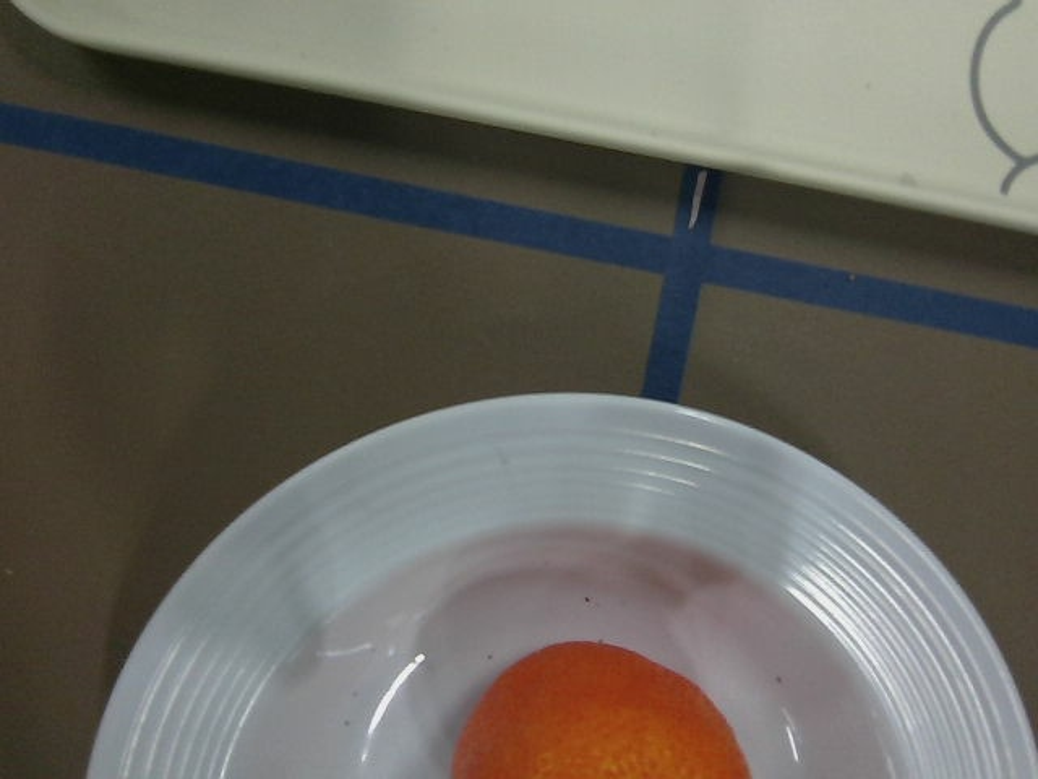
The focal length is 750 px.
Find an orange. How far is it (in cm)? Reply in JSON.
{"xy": [602, 714], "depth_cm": 15.5}
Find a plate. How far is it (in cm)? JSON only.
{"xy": [536, 453], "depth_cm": 16.4}
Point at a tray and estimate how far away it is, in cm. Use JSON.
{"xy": [651, 64], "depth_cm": 19.3}
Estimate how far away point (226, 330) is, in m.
0.195
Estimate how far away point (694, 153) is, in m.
0.186
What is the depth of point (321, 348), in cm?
19.6
